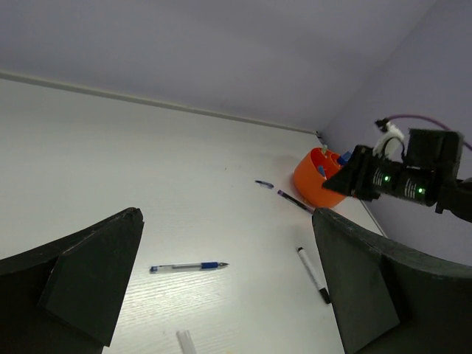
**Current distance from fingertips to the blue pen at (207, 265) (millimetres)? Reply in plain English.**
The gap is 364 mm.

